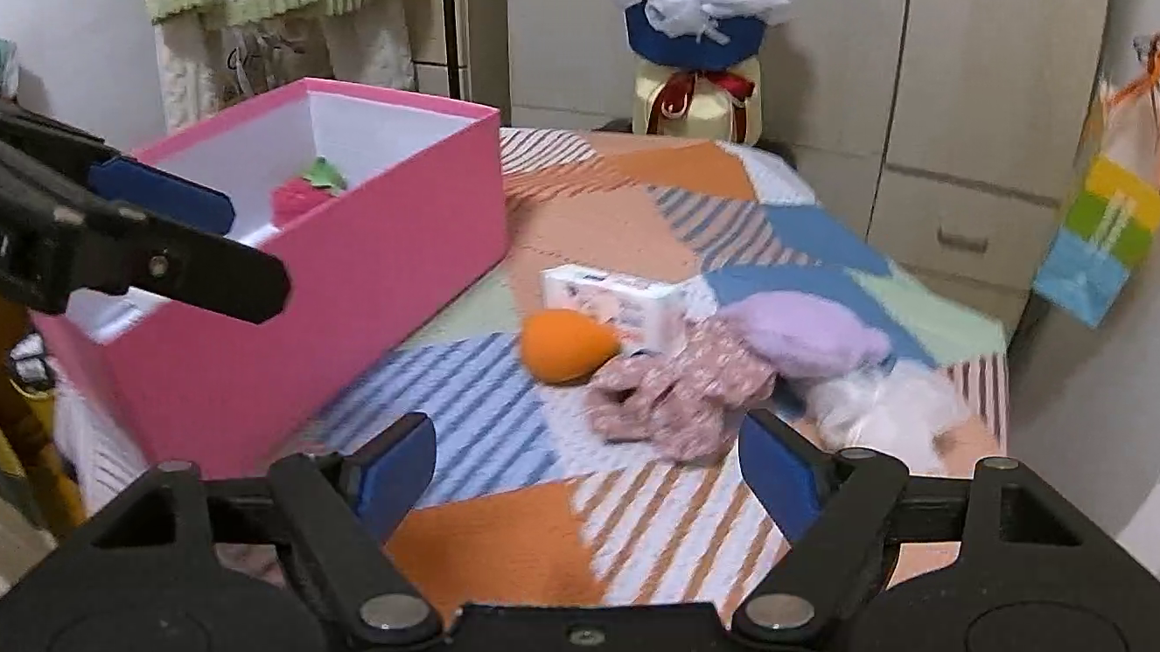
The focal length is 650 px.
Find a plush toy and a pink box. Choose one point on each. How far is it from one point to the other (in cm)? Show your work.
Plush toy: pixel (564, 347), depth ≈ 34.9 cm
Pink box: pixel (214, 391), depth ≈ 26.3 cm
Offset in the image plane ≈ 16.1 cm
Depth offset = 34.9 − 26.3 = 8.6 cm
Distance = √(offset in the image plane² + depth offset²) = √(16.1² + 8.6²) = 18.3 cm
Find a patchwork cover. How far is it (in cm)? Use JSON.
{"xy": [540, 513], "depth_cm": 28.8}
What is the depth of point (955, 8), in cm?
84.9
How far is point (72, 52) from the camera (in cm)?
117.0
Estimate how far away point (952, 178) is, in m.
0.993
